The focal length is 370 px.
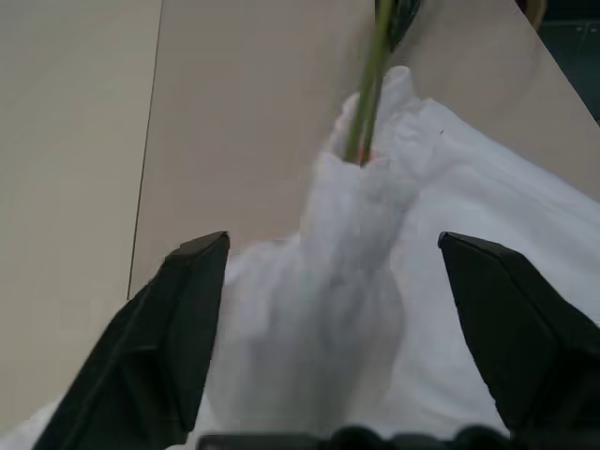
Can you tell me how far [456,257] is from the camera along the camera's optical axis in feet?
0.317

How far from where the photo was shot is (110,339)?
0.062m

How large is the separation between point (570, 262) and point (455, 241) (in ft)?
0.588

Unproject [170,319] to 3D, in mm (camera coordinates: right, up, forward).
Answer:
(-23, -16, 64)

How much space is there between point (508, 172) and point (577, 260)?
0.073 metres

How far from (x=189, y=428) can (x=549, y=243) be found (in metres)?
0.243

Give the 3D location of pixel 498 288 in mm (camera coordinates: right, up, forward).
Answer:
(41, -13, 76)

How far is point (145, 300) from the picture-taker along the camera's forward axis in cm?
6.7

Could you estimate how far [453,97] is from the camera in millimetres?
302

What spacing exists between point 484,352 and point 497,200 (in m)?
0.202

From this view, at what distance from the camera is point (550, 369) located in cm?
6.2

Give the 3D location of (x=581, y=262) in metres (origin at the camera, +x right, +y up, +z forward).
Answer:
(0.172, -0.023, 0.222)

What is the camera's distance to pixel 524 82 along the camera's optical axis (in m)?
0.295

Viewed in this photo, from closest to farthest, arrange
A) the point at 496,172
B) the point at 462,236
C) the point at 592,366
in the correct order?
the point at 592,366
the point at 462,236
the point at 496,172

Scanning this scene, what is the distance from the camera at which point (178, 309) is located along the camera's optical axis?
0.218ft

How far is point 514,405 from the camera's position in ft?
0.233

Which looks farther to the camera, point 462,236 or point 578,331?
point 462,236

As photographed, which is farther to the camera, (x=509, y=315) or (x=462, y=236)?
(x=462, y=236)

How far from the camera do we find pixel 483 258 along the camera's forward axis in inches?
3.26

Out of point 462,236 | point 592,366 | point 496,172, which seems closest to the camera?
point 592,366

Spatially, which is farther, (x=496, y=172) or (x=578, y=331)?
(x=496, y=172)

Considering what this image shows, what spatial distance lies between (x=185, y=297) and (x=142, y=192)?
11.00 inches

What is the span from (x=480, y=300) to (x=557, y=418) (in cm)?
2.6
